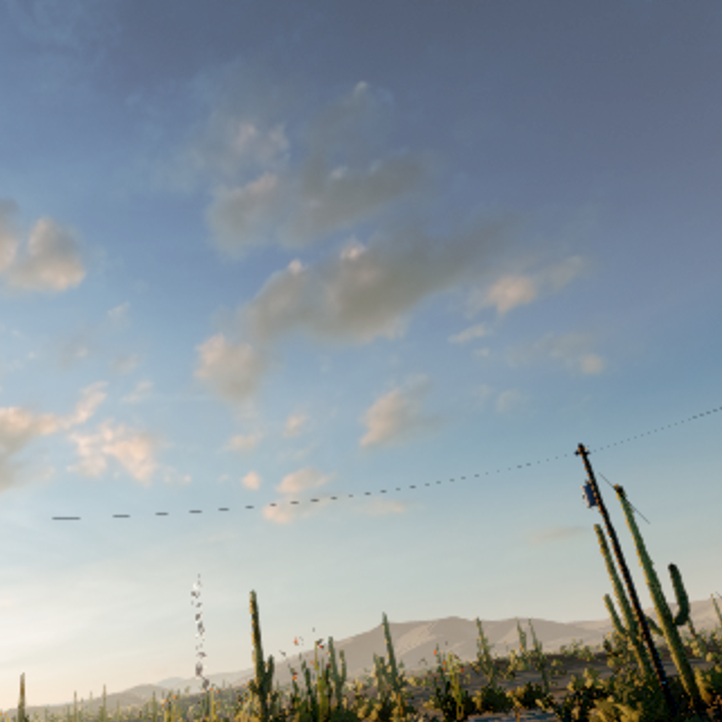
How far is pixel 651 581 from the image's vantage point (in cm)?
3399

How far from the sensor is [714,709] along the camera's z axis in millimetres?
27405

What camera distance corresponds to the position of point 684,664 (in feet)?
107

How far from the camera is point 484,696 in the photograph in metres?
61.8
